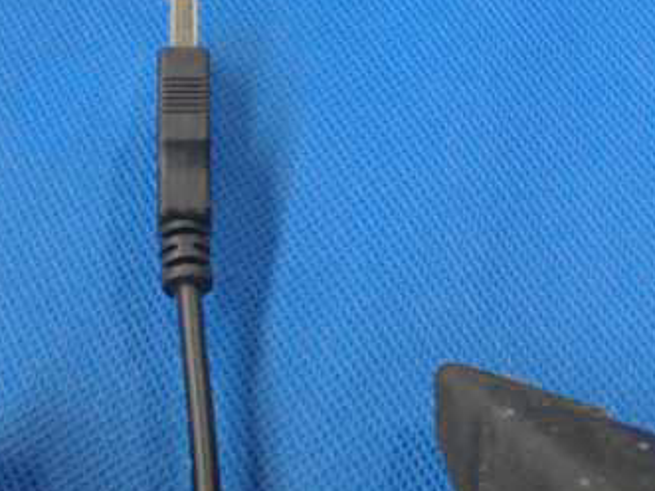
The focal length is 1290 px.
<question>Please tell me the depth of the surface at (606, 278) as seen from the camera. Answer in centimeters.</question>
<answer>17.1 centimeters</answer>
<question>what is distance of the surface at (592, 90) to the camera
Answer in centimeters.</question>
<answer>18.7 centimeters</answer>
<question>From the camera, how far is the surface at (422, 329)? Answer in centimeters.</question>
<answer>16.8 centimeters</answer>
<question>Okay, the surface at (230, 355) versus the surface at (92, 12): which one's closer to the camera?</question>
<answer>the surface at (230, 355)</answer>
